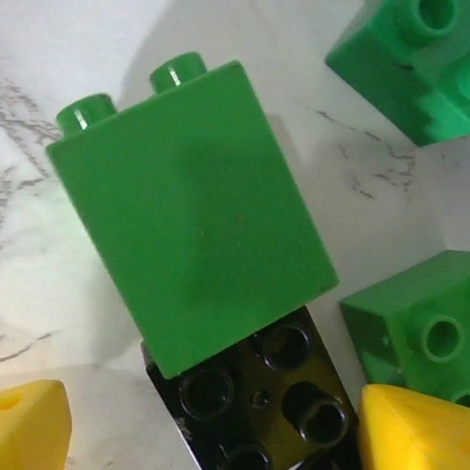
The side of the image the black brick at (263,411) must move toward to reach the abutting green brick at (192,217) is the left.
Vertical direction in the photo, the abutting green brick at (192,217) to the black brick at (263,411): down.
